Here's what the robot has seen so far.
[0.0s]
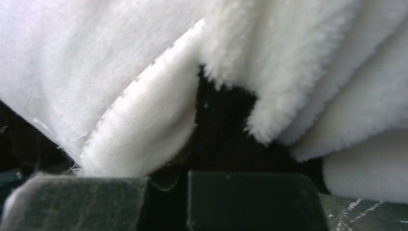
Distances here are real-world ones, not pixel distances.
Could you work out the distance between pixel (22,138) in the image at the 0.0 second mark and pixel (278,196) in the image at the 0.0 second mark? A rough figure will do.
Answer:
about 22 centimetres
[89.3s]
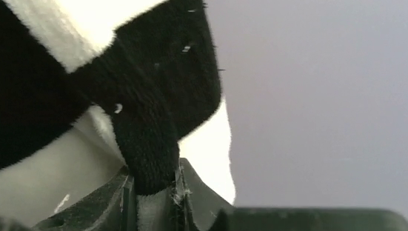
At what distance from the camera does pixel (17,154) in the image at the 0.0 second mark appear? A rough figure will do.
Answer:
about 17 centimetres
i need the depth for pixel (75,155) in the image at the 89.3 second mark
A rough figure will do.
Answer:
about 15 centimetres
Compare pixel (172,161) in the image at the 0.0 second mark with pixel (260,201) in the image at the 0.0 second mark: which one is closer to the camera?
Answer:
pixel (260,201) in the image at the 0.0 second mark
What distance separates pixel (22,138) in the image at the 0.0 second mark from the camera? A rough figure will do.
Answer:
about 17 centimetres
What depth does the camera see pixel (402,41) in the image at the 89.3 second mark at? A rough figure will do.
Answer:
about 39 centimetres
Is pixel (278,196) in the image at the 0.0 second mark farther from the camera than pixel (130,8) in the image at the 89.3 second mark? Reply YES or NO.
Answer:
NO
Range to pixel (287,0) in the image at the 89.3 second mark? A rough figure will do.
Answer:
about 47 centimetres
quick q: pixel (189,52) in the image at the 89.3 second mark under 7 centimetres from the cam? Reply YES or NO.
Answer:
NO
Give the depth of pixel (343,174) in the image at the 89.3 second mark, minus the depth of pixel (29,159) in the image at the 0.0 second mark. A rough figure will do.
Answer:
22 centimetres
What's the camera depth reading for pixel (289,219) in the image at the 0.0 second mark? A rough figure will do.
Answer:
about 3 centimetres
